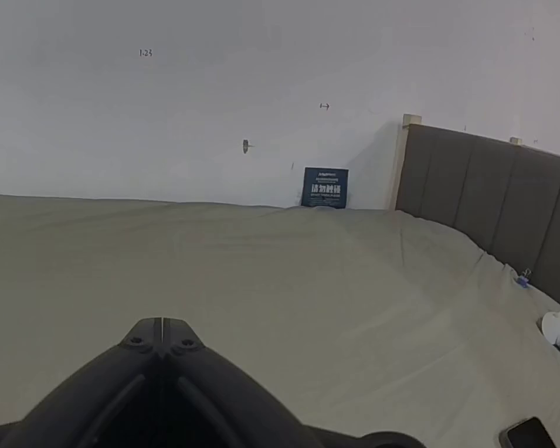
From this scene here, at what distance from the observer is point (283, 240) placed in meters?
0.82

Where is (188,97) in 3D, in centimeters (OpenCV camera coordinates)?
(-27.3, -39.5, 96.2)

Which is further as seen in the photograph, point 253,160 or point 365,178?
point 365,178

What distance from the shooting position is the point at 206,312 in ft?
1.65

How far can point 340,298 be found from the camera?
603 mm

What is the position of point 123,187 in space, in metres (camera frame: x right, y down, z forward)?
(-0.504, -0.112, 0.992)

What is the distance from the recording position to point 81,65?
31.94 inches

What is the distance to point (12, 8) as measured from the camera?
0.65 meters

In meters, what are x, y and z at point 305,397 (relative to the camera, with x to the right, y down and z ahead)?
(0.043, 0.210, 0.384)

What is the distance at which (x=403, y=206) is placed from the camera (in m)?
1.18

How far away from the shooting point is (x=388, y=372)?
1.450 ft

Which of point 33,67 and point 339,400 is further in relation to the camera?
point 33,67

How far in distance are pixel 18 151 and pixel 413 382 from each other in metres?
1.20

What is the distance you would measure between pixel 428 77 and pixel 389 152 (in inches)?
13.89

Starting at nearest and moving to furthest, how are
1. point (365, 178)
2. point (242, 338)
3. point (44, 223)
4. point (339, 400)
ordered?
point (339, 400), point (242, 338), point (44, 223), point (365, 178)

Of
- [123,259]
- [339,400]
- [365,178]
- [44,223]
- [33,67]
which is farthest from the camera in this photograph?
[365,178]

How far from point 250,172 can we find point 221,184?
0.11 metres

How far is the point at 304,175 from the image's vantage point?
1.18m

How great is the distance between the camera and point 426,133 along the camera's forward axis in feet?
3.50

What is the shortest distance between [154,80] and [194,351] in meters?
1.01

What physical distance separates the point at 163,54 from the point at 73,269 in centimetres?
71.8

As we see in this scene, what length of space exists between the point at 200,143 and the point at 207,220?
0.976ft

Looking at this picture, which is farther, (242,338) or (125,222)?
(125,222)
